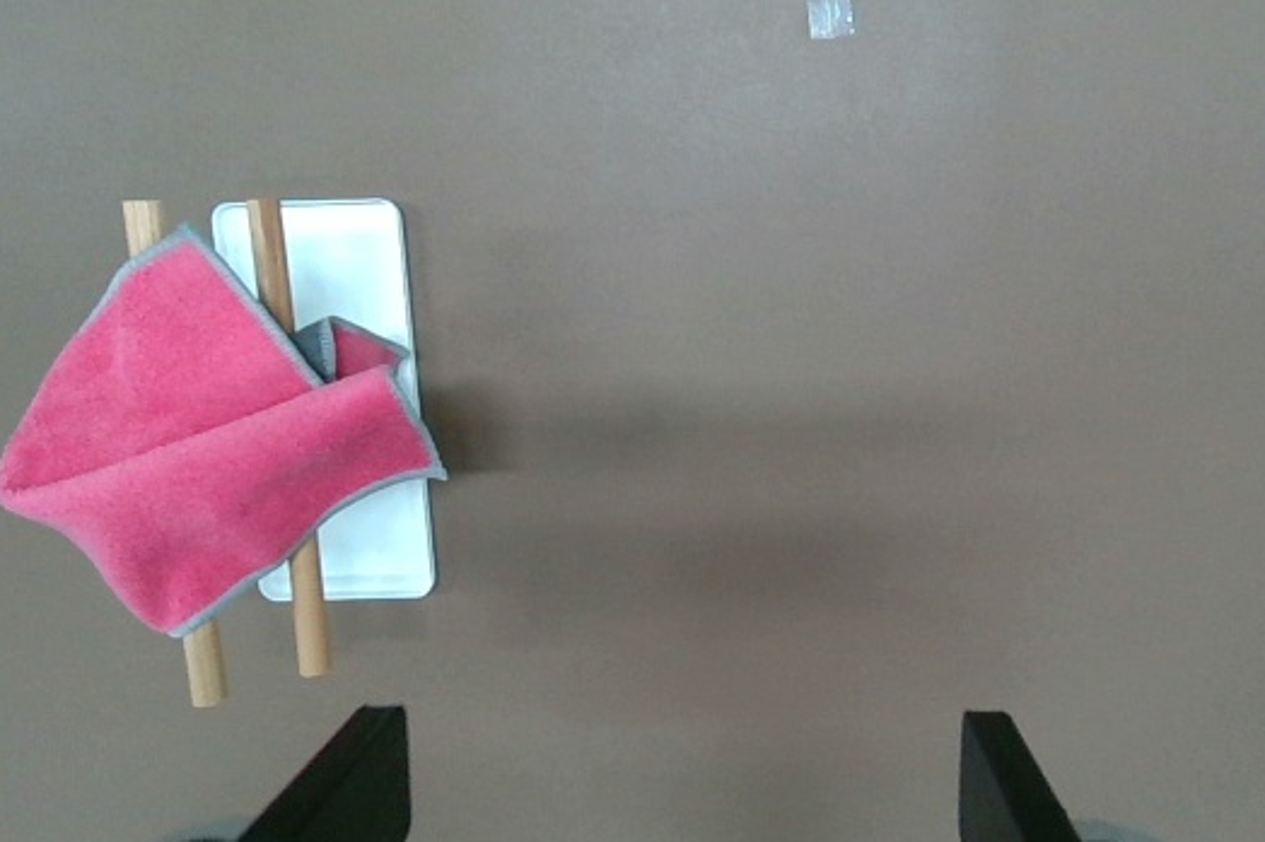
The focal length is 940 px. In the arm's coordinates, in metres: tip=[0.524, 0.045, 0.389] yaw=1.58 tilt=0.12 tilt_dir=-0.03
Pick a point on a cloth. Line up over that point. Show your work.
Cloth: pixel (187, 447)
Spot straight below the gripper: (734, 341)
Offset right in the image ≈ -0.239 m
Offset up in the image ≈ -0.016 m
Image right, in the arm's axes = (cos(yaw), sin(yaw)) = (cos(1.58), sin(1.58)) = (-0.009, 1.000)
Image up, in the arm's axes = (-sin(yaw), cos(yaw)) = (-1.000, -0.009)
Move = offset right × image right + offset up × image up = -0.239 × (-0.009, 1.000) + (-0.016) × (-1.000, -0.009) = (0.018, -0.239) m
Goal = tip + move = (0.524, 0.045) + (0.018, -0.239) = (0.542, -0.194) m
Length of the move = √(0.018² + (-0.239)²) = 0.240 m
Lined up before moving (within 0.02 m)? 0.240 ≥ 0.02, so no
